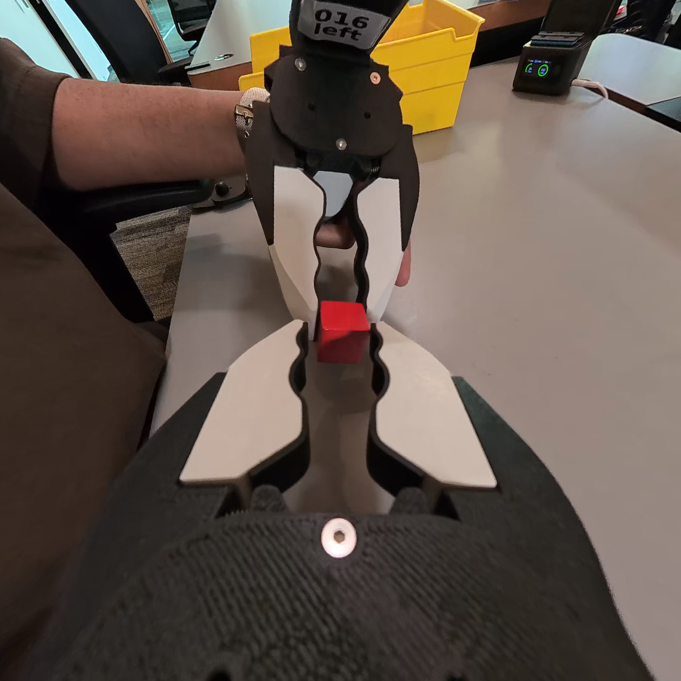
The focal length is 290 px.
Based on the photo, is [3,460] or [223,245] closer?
[3,460]

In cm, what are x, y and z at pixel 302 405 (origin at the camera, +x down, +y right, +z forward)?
(1.9, -1.1, 8.3)

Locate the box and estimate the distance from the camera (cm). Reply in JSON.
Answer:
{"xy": [434, 73], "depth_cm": 34.5}

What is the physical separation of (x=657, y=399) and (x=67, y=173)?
488 millimetres

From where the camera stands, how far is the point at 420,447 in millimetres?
72

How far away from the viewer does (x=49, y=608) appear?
0.14m

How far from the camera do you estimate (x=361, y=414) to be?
0.20m

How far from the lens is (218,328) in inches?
10.17

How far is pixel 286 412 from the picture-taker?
0.263 ft

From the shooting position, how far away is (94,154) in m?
0.25

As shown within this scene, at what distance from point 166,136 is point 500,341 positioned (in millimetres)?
330

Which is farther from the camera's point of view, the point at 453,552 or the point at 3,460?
the point at 3,460

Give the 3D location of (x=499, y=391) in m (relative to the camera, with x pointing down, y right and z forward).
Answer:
(0.034, 0.108, 0.193)

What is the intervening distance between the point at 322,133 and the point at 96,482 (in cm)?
23.4

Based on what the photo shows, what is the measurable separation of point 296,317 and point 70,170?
0.28m

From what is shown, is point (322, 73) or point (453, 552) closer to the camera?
point (453, 552)

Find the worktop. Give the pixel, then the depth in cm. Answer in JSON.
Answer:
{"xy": [534, 294], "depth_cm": 23.1}

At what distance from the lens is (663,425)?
0.550 feet

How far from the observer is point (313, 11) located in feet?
0.40
